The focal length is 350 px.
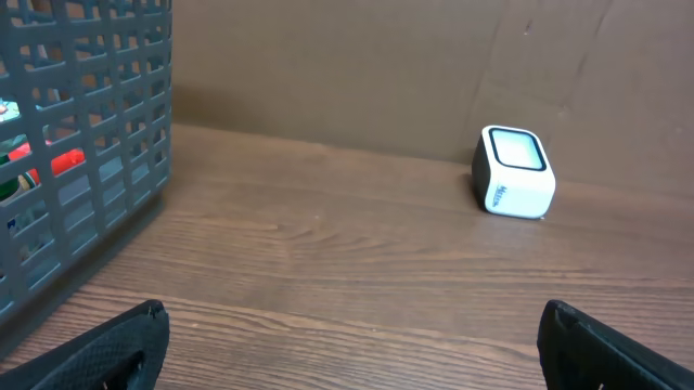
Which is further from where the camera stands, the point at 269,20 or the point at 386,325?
the point at 269,20

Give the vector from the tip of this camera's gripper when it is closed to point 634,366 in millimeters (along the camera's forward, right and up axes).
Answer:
(-33, 52, 3)

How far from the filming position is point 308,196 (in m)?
0.469

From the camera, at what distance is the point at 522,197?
47.4 cm

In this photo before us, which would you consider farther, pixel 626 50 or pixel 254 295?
pixel 626 50

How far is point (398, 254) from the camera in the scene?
391 millimetres

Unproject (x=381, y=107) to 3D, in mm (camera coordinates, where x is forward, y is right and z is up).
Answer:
(600, 56, 151)

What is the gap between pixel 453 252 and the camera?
404 mm

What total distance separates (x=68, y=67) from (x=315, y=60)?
1.283 ft

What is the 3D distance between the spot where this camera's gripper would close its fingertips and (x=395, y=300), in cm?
24.8

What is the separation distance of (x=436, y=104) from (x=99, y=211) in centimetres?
49.1

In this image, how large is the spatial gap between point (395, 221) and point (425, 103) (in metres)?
0.248

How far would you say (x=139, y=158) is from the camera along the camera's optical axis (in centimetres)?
35.0

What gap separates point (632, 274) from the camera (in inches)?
16.13

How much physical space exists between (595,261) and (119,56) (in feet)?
1.778

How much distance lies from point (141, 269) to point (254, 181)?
194 mm

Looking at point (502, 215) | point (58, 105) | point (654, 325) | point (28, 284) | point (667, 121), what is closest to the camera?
point (58, 105)

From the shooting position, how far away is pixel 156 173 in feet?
1.295

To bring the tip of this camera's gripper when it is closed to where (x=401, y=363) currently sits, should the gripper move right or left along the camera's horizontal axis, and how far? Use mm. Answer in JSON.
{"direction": "right", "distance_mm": 43}

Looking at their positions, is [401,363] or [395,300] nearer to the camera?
[401,363]

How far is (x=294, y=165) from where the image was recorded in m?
0.543

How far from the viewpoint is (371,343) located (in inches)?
11.31

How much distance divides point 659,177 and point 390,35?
53.5 centimetres

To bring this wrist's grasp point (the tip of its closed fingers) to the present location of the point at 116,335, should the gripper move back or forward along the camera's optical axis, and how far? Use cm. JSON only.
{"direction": "back", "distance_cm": 2.0}

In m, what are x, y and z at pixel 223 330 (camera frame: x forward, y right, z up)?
(0.279, -0.099, -0.108)

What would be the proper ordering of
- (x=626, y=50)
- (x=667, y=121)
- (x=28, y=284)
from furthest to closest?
1. (x=667, y=121)
2. (x=626, y=50)
3. (x=28, y=284)

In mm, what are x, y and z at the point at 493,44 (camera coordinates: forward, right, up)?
(537, 224, 232)
